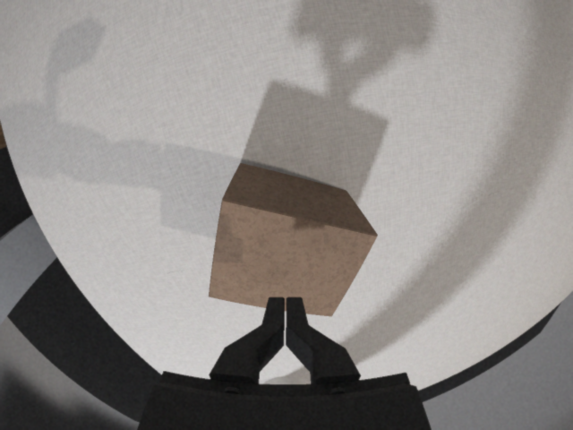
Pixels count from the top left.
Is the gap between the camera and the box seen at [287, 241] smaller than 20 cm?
yes
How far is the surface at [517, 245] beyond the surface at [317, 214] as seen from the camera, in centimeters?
Around 11.8 cm deeper.
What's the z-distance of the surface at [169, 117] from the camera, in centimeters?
That's 16.8 cm.
